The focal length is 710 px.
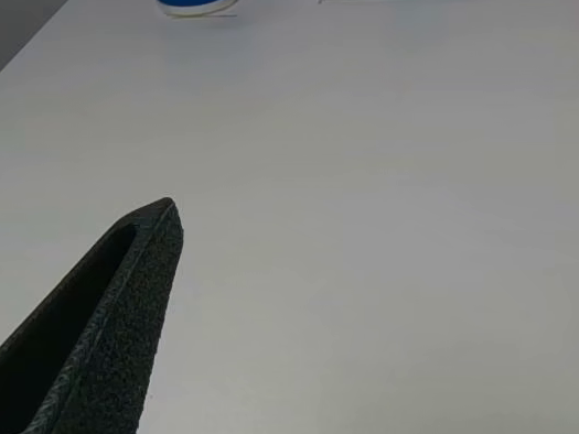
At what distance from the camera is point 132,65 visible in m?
0.486

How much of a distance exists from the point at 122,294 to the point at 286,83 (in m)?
0.354

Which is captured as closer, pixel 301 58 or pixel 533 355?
pixel 533 355

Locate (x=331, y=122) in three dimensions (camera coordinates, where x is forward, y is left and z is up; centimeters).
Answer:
(39.7, -2.5, 5.2)

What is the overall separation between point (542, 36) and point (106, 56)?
0.289 metres

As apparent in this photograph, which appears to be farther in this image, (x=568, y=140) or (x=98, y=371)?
(x=568, y=140)

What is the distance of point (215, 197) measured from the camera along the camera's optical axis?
358mm

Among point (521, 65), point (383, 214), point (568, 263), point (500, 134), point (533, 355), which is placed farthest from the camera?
point (521, 65)

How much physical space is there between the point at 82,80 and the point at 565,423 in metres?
0.368

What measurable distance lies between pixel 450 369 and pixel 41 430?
0.197 m

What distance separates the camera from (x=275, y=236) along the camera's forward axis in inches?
12.92

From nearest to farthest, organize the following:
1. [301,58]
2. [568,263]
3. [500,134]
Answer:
[568,263], [500,134], [301,58]

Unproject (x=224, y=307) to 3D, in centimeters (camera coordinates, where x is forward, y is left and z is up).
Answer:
(29.8, 2.5, -3.7)

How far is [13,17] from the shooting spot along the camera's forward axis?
31.61 inches

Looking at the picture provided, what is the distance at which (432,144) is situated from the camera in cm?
36.7

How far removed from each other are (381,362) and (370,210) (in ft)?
0.297

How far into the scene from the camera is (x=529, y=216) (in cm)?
31.2

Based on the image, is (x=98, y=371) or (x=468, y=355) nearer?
(x=98, y=371)

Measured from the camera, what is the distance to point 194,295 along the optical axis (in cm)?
30.7

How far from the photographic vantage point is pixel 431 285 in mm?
288

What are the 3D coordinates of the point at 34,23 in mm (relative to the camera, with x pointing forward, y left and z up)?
(802, 260, 202)

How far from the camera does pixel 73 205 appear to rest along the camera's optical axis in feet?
1.215

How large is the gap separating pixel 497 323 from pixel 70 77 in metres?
0.332
